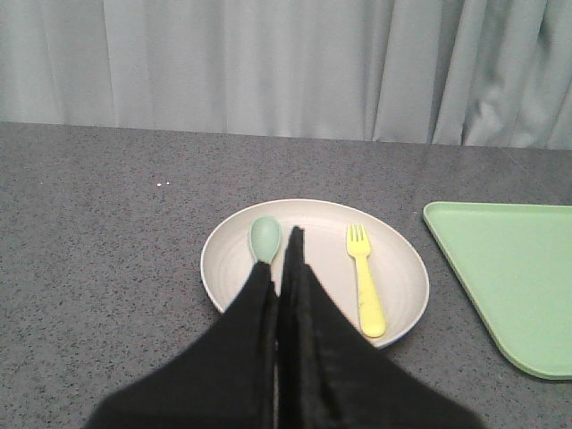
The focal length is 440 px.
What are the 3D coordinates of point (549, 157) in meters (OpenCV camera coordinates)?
(0.466, -0.066, 0.785)

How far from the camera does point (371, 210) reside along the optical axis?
1.922 ft

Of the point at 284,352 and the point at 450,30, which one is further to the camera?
the point at 450,30

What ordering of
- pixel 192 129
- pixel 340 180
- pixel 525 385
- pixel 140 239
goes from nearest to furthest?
pixel 525 385, pixel 140 239, pixel 340 180, pixel 192 129

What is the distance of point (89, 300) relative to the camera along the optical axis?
41.3 centimetres

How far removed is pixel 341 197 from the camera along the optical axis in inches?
23.88

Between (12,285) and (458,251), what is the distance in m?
0.474

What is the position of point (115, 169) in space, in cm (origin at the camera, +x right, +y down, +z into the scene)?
(-24.2, -3.6, 62.3)

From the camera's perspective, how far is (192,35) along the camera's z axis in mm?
668

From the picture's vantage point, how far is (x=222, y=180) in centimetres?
62.3

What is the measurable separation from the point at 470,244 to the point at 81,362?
1.420 feet

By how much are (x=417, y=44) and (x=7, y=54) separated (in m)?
0.625

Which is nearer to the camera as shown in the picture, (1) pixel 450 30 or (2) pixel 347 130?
(1) pixel 450 30

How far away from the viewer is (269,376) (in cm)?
7.6

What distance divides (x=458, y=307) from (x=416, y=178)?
0.271 metres

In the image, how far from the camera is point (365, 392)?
0.062 metres

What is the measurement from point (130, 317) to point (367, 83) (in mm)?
514

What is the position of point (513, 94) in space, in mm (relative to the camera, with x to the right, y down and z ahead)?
(382, -169, 745)

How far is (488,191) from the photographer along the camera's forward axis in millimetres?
656

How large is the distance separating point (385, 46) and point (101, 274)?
526 millimetres

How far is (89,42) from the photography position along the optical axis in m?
0.664

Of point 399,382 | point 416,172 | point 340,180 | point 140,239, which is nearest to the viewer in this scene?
point 399,382

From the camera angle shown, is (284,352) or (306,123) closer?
(284,352)
